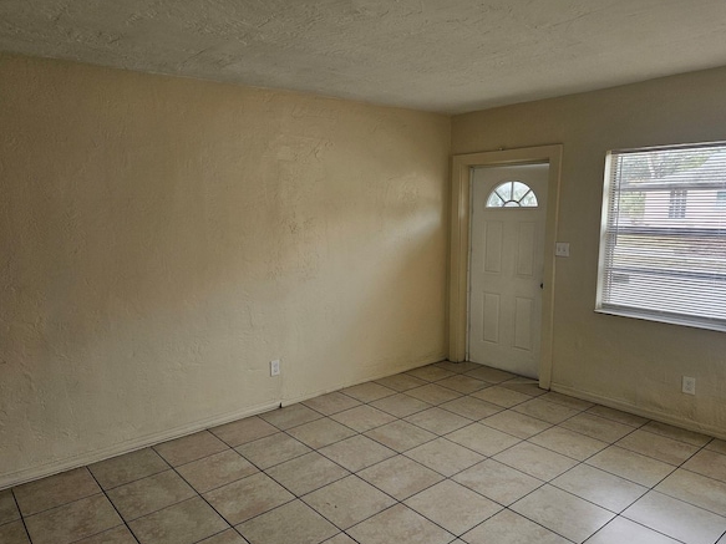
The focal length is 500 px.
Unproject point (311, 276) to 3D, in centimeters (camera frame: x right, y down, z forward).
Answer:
(-41, 4, 397)

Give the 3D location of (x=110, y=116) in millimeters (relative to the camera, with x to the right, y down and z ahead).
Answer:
(-1492, -918, 2950)

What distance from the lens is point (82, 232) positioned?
289 centimetres

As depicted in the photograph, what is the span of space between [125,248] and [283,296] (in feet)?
3.90

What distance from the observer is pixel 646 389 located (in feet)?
11.9

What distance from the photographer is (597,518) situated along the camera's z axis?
247 cm

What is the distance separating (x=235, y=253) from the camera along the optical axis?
352 cm

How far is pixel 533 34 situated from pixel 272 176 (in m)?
1.95

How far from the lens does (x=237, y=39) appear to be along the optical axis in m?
2.53

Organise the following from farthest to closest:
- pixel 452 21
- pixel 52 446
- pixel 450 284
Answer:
pixel 450 284 → pixel 52 446 → pixel 452 21

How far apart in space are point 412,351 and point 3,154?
3512 mm

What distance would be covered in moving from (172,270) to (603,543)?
283 centimetres

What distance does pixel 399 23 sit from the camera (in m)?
2.34

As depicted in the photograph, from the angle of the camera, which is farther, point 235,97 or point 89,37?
point 235,97

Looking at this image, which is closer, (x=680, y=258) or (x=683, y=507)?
(x=683, y=507)

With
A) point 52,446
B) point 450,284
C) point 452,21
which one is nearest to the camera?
point 452,21

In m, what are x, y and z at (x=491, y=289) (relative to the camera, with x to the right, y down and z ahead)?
(1.21, 0.17, 4.75)

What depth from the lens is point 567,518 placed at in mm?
2468

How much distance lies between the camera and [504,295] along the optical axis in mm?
4648

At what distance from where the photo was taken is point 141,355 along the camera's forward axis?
317 cm

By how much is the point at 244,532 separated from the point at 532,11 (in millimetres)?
2721

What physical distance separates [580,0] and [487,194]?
2.63 meters

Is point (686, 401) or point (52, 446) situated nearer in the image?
point (52, 446)
